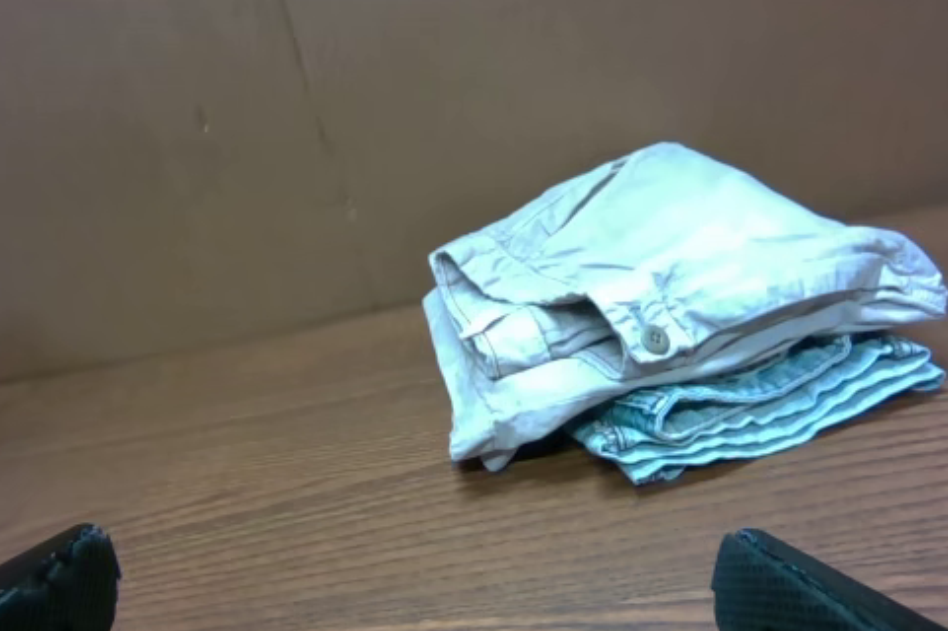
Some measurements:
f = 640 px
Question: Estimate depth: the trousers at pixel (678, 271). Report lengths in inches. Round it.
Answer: 14 in.

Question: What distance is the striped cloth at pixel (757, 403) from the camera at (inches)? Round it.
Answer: Close to 14 in.

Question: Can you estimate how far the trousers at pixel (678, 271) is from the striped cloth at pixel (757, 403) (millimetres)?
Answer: Around 85 mm.

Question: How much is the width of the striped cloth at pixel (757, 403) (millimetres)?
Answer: Looks like 47 mm.

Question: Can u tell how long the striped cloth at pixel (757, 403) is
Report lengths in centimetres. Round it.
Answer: That's around 20 cm.

